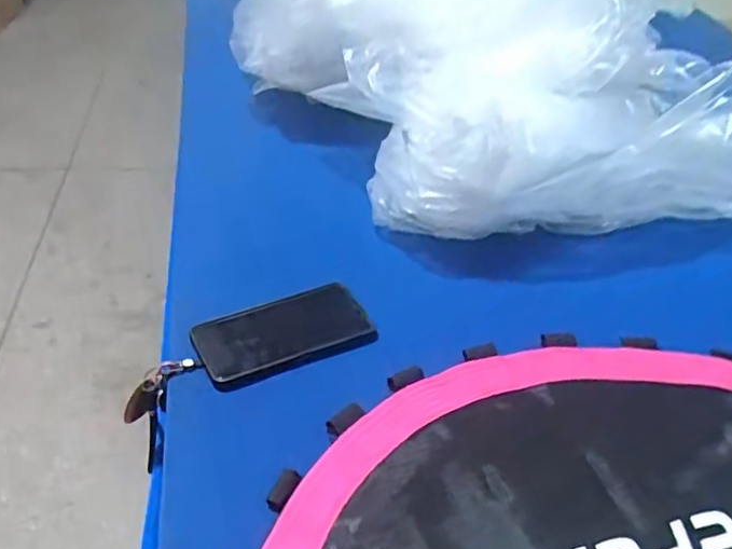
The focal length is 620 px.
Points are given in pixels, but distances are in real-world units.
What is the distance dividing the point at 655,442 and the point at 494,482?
0.474 feet

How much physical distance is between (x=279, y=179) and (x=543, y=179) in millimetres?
415

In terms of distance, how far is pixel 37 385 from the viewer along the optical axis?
141.0cm

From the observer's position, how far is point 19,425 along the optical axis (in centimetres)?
130.7

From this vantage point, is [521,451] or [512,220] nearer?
[521,451]

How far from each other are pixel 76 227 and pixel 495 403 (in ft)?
5.551

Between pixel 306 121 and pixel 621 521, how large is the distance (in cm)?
61.2

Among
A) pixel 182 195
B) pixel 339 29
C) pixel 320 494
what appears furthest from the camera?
pixel 182 195

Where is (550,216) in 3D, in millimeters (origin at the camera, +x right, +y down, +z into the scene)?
(190, -58, 699)

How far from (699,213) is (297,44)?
0.515m

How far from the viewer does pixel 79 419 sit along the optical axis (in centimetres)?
135.6

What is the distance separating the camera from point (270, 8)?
2.684ft

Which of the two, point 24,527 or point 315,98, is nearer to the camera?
point 315,98

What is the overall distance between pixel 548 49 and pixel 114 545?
109.9 cm

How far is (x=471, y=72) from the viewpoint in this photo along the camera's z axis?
33.27 inches

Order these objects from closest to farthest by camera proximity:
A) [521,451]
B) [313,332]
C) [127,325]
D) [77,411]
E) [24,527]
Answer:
[521,451]
[313,332]
[24,527]
[77,411]
[127,325]

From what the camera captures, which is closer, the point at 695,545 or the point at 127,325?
the point at 695,545

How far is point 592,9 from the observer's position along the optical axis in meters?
0.816

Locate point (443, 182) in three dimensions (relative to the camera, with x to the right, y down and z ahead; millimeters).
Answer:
(71, -86, 626)

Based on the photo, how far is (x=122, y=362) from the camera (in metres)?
1.526

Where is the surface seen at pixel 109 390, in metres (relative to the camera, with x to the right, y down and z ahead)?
(-0.644, 0.291, 1.464)

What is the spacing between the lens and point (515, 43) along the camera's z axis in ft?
2.725

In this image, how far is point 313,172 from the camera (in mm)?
905
